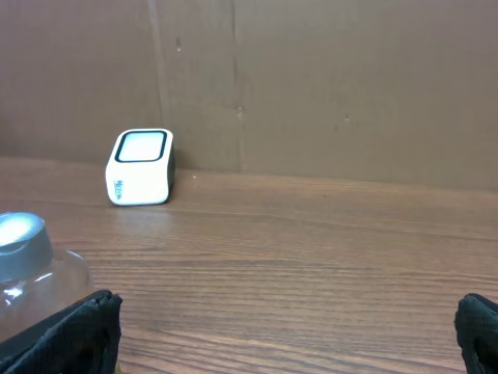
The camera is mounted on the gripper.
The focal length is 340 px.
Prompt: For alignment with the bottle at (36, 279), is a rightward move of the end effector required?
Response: no

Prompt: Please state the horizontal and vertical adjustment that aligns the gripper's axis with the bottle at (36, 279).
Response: left: 13.9 centimeters, then down: 4.9 centimeters

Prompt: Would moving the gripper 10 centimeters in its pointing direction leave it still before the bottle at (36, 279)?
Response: no

